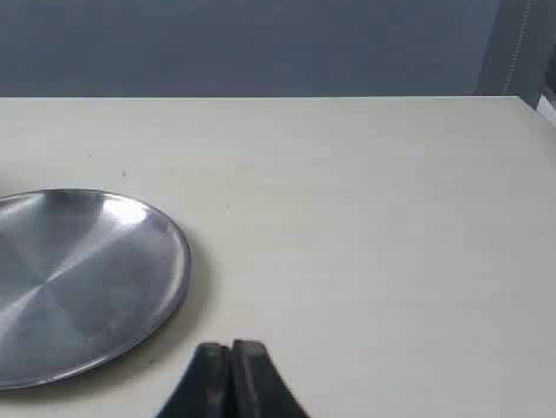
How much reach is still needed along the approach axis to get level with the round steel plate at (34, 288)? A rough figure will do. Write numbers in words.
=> two hundred fifty-five millimetres
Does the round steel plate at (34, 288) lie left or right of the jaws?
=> left
